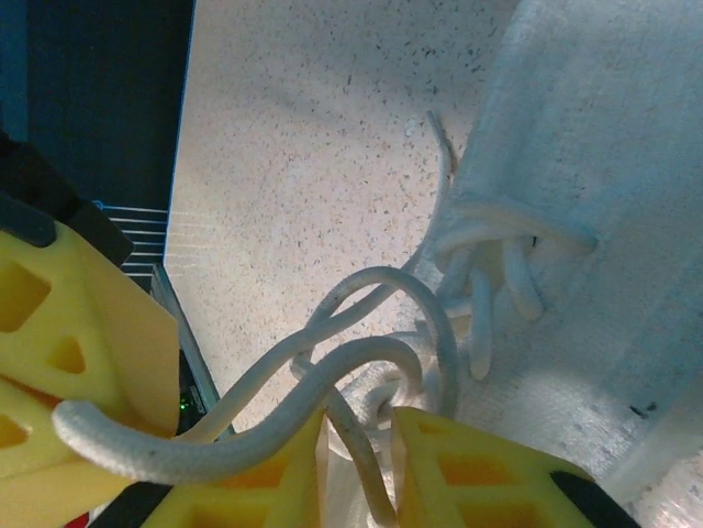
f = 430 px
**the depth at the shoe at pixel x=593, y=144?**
10.5 centimetres.

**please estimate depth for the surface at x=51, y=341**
6.4 centimetres.

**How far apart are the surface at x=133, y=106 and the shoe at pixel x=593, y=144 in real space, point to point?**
63.0 centimetres.

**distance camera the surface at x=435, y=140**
18.5 centimetres.

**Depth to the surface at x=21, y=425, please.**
5.8 centimetres.

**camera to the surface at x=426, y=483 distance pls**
6.1 centimetres.

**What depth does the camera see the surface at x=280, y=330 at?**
30.5 centimetres.

